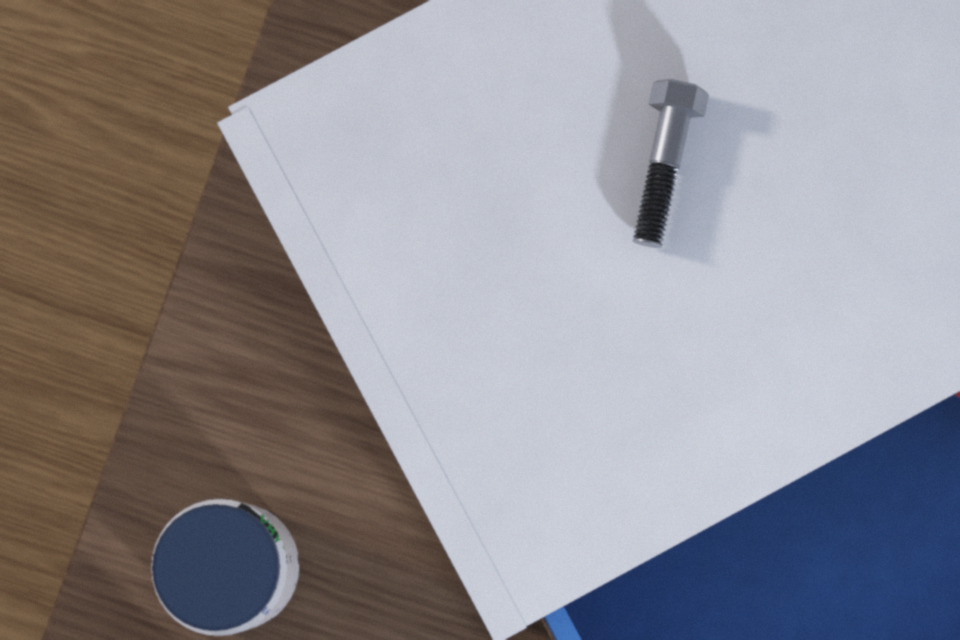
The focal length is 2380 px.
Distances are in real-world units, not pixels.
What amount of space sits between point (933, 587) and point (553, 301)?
22.0cm

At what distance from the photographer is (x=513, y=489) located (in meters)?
0.887

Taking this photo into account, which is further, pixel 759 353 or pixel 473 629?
pixel 473 629

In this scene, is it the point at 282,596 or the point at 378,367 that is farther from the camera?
the point at 282,596

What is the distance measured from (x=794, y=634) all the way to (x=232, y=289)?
0.470 m

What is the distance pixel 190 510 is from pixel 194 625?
2.30 inches

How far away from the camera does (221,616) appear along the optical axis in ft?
3.980

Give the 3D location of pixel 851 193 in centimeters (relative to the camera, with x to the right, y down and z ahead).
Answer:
(14.0, -4.8, 89.8)

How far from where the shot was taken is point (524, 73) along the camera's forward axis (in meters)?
0.902

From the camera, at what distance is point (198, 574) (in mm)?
1215

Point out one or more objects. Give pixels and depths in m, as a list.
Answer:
- jar [224, 567]: 1.216 m

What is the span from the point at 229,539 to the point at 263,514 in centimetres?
3.5

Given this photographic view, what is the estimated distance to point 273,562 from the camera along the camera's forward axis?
1.216 meters

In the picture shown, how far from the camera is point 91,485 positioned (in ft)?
6.996

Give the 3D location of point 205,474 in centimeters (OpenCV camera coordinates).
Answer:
(-15.3, 8.6, 133.1)

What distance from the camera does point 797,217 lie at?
2.943 feet

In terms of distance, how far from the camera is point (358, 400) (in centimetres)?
133.5

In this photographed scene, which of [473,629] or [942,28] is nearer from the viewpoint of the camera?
[942,28]
